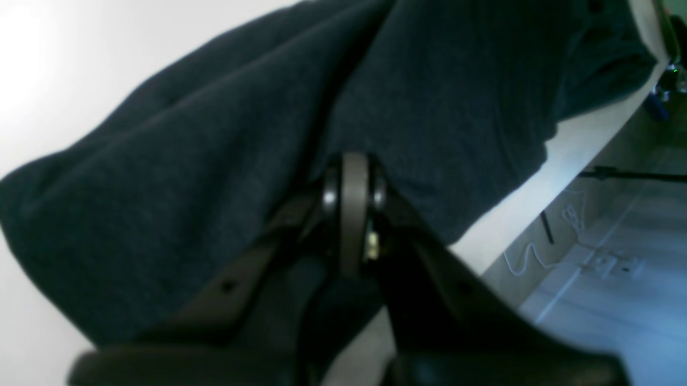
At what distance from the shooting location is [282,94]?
120 mm

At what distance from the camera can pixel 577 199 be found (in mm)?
1695

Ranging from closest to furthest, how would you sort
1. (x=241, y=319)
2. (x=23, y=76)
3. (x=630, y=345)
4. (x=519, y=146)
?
(x=241, y=319), (x=23, y=76), (x=519, y=146), (x=630, y=345)

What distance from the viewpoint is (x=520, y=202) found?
233mm

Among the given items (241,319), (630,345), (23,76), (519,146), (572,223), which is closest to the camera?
(241,319)

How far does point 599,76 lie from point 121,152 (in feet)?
1.086

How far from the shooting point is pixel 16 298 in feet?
0.327

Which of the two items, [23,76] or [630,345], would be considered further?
[630,345]

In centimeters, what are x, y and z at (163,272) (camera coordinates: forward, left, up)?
(10.6, 6.8, -2.8)

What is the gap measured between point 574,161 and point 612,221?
7.007 ft

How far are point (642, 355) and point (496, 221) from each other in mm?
1590

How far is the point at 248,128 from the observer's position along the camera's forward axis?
0.384ft

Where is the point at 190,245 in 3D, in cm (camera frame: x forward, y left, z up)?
(11.2, 6.1, -1.9)

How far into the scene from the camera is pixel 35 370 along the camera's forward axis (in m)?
0.103

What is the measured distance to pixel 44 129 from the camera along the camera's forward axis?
10.1 cm

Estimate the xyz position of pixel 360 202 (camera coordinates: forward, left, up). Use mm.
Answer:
(94, -4, -2)

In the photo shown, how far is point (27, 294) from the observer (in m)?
0.100

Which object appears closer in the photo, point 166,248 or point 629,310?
point 166,248

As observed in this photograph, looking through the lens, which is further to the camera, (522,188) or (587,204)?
(587,204)

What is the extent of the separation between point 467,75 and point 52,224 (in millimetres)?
203

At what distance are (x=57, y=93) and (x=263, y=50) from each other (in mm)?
77

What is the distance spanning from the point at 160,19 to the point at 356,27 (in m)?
0.082

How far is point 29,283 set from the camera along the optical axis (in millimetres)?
100
